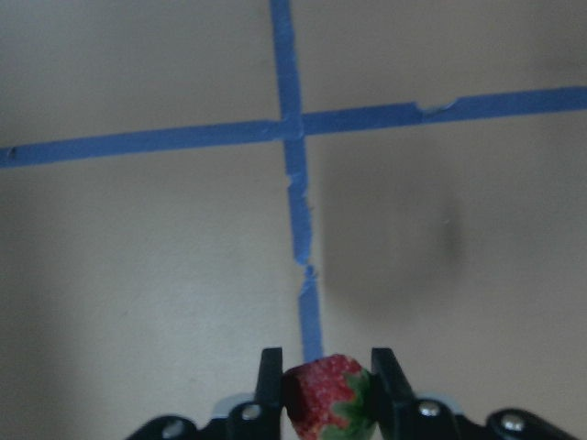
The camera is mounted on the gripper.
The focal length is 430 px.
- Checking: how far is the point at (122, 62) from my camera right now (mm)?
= 193
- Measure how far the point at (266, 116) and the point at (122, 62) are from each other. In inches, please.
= 2.8
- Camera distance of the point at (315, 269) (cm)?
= 19.3
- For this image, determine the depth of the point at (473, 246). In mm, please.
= 184
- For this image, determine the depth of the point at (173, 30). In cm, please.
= 18.8
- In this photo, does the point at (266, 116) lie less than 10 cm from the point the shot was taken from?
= no
